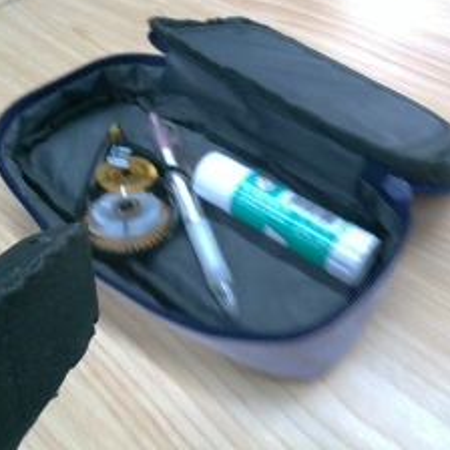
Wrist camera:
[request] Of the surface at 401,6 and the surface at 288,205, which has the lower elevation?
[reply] the surface at 401,6
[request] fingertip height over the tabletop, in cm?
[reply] 10.3 cm
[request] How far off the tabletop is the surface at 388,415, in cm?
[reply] 0.0 cm
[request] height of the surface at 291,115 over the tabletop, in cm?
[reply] 4.6 cm
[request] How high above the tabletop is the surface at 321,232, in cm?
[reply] 3.0 cm
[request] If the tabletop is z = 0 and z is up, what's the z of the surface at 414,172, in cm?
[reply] 4.5 cm
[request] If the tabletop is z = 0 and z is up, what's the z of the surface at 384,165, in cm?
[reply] 4.5 cm
